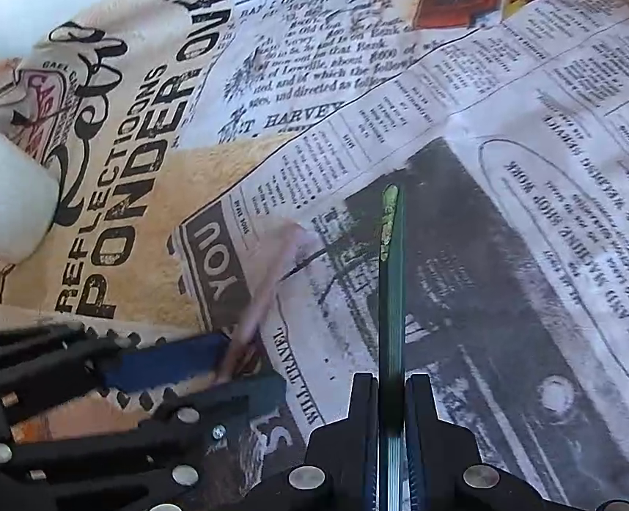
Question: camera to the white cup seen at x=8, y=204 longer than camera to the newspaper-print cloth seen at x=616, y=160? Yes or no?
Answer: Yes.

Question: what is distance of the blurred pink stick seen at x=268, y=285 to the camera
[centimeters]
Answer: 20.4 cm.

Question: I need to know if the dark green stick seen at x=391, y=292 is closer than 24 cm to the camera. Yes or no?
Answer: Yes.

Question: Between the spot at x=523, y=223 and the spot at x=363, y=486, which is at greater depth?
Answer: The spot at x=523, y=223.

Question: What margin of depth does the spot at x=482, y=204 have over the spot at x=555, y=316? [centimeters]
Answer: 3.0 cm.

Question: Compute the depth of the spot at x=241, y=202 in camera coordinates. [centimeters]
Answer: 23.3 cm.

